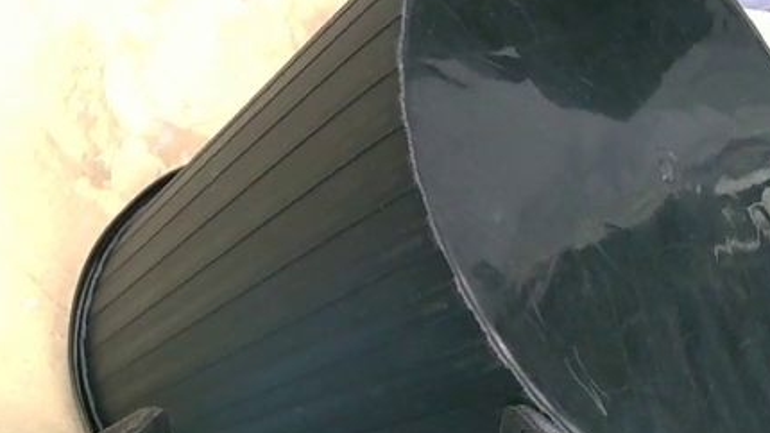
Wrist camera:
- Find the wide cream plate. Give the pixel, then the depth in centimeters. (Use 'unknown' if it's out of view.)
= unknown
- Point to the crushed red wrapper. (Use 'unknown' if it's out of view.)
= unknown
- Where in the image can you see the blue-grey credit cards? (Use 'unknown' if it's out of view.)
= unknown
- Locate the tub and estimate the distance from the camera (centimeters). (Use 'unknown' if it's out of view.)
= (310, 315), 18.5 centimetres
